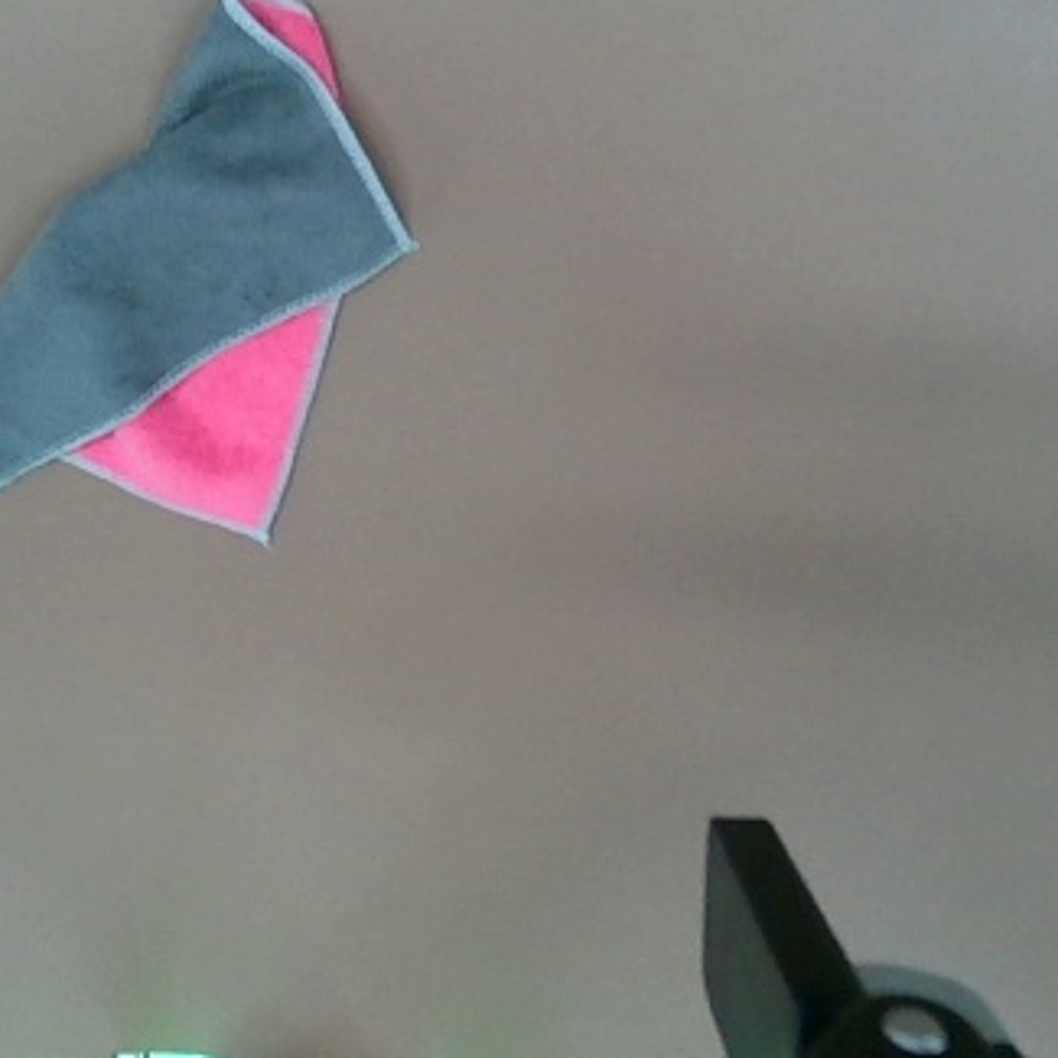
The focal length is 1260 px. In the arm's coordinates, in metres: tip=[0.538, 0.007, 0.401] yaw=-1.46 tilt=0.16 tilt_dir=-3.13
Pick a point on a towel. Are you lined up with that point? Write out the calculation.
Towel: at (151, 343)
Where the gripper would land: (411, 266)
Gap right in the image: about -0.116 m
Gap up in the image: about -0.033 m
Image right, in the arm's axes = (cos(yaw), sin(yaw)) = (cos(-1.46), sin(-1.46)) = (0.111, -0.994)
Image up, in the arm's axes = (-sin(yaw), cos(yaw)) = (0.994, 0.111)
Move = gap right * image right + gap up * image up = -0.116 * (0.111, -0.994) + (-0.033) * (0.994, 0.111) = (-0.046, 0.112) m
New position = tip + move = (0.538, 0.007) + (-0.046, 0.112) = (0.492, 0.119) m
Distance to move = sqrt((-0.046)^2 + 0.112^2) = 0.121 m
Lined up (within 0.02 m)? 0.121 >= 0.02, so no
